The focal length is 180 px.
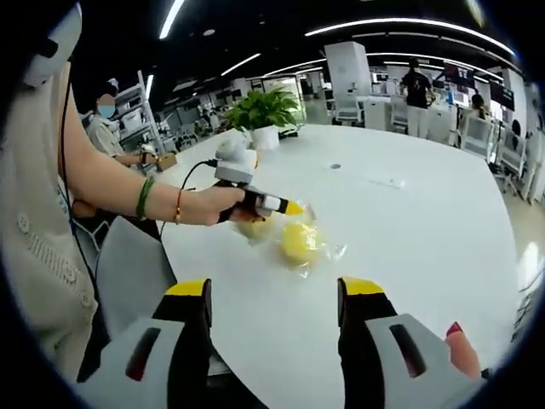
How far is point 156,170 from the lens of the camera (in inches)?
52.89

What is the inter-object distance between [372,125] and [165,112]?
5717 millimetres

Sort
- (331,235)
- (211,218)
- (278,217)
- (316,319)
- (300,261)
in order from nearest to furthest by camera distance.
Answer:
(316,319)
(211,218)
(300,261)
(331,235)
(278,217)

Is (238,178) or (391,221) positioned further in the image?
(391,221)

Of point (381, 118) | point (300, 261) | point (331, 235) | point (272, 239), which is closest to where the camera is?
point (300, 261)

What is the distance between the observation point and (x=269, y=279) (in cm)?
31.2

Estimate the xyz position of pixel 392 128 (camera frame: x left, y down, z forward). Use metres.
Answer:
(-2.055, -1.276, 2.412)

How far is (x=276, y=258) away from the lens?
351 mm

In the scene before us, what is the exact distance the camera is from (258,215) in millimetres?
352

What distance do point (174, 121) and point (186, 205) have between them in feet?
19.753

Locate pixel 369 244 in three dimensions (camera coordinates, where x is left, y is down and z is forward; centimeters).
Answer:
(-19.0, 8.5, 31.6)

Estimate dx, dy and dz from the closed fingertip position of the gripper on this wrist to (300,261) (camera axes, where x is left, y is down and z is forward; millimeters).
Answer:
(-39, 57, 201)

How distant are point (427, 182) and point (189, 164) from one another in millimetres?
1318

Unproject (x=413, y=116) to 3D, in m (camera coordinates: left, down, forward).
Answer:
(-2.070, -1.274, 1.834)

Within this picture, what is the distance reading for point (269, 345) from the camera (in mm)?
207

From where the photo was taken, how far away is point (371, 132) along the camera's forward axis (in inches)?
34.85

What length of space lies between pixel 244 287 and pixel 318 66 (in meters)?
6.165

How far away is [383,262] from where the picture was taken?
273mm

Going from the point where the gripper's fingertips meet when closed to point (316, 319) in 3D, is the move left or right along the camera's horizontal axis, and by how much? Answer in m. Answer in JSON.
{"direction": "right", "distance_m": 0.054}

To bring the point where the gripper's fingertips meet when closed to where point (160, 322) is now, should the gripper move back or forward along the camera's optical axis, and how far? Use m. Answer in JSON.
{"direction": "back", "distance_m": 0.074}

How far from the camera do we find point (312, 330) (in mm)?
215

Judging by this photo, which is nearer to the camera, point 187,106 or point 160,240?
point 160,240

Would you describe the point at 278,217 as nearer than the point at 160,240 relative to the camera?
Yes

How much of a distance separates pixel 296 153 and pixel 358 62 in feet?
16.707

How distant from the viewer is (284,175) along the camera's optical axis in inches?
25.26

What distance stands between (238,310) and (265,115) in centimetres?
81.1

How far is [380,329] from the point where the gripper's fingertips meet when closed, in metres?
0.085
